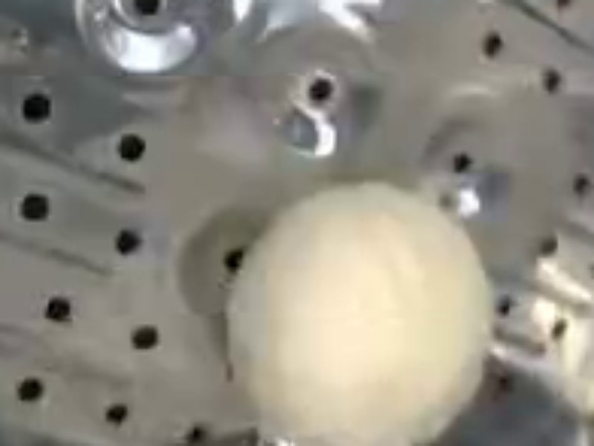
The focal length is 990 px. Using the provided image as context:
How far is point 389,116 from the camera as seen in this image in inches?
10.79

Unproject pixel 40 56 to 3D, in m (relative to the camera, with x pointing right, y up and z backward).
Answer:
(-0.059, 0.039, -0.241)

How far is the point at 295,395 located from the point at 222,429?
48 millimetres

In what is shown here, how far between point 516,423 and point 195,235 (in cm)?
12.5

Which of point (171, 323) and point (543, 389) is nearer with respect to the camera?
point (171, 323)

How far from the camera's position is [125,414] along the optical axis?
27.8 cm

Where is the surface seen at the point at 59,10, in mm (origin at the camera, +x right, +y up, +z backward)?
(-55, 50, -239)

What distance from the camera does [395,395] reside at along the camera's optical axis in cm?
24.7

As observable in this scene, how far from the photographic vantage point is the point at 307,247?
24.8 centimetres

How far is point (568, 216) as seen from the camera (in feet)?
1.00

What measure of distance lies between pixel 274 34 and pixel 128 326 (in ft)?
0.28

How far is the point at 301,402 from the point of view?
0.25 m

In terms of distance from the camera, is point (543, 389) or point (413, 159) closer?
point (413, 159)

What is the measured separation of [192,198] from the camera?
0.26m

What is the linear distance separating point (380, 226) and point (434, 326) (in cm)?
2.9

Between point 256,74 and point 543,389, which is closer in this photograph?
point 256,74

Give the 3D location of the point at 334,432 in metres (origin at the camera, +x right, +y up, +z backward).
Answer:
(0.010, -0.053, -0.251)

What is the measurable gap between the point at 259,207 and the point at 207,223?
0.01m

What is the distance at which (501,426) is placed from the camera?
0.31m

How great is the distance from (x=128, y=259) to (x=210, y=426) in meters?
0.06

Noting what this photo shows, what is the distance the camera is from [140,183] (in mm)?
258
